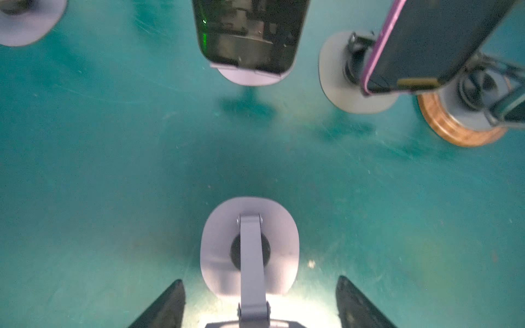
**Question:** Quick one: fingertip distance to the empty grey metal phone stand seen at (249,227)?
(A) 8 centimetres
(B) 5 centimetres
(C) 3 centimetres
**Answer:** B

